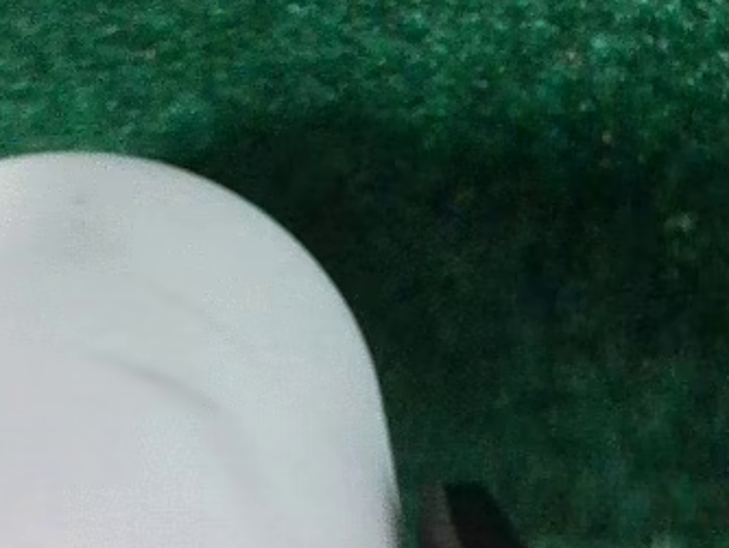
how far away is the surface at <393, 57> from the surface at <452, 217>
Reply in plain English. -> Measured point to point, the surface at <452, 217> and the surface at <393, 57> are 0.023 meters apart.
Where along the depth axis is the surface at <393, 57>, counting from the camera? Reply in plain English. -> The distance from the camera to the surface at <393, 57> is 0.171 meters.
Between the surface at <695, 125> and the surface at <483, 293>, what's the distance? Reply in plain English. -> Measured point to point, the surface at <695, 125> and the surface at <483, 293> are 0.036 meters apart.
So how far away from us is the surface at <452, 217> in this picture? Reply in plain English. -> The estimated depth of the surface at <452, 217> from the camera is 0.178 meters.
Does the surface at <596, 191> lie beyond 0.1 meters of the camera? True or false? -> true
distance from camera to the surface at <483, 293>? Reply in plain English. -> In this image, the depth of the surface at <483, 293> is roughly 0.182 meters.
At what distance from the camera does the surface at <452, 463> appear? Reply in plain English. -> The surface at <452, 463> lies at roughly 0.191 meters from the camera.
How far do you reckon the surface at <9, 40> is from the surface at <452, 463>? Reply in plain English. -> The straight-line distance between the surface at <9, 40> and the surface at <452, 463> is 0.085 meters.
